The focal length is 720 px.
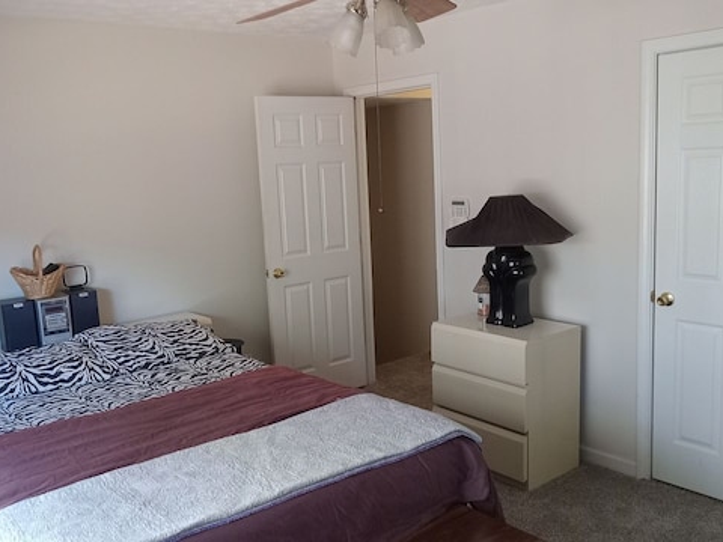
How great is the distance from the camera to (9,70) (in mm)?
3443

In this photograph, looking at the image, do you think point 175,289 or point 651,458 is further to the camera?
point 175,289

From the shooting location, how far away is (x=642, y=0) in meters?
3.07

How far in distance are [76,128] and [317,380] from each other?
1858mm

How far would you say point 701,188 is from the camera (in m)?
3.01

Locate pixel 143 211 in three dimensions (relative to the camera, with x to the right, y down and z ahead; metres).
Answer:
(-1.19, -0.33, 3.92)

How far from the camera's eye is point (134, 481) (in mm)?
2090

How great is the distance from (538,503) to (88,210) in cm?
264

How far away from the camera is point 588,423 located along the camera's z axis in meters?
3.56

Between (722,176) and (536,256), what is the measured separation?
0.96m

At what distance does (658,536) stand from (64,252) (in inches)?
120

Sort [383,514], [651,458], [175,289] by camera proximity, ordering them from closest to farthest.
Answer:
[383,514]
[651,458]
[175,289]

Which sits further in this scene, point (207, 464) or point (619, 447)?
point (619, 447)

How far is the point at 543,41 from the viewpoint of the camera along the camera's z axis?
11.3ft

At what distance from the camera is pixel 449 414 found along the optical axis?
3.61 meters

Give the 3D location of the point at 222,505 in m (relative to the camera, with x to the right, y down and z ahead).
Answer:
(-0.38, 0.64, 1.95)

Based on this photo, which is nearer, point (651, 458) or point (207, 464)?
point (207, 464)

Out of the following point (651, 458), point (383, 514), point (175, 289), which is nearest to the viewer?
point (383, 514)

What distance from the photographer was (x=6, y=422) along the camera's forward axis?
2.66 m

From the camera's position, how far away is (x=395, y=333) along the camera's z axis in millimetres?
5929

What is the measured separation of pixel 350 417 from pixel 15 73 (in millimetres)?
2397

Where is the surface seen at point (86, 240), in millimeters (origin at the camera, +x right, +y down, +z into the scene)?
(-1440, -162, 3744)

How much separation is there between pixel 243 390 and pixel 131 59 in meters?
1.99
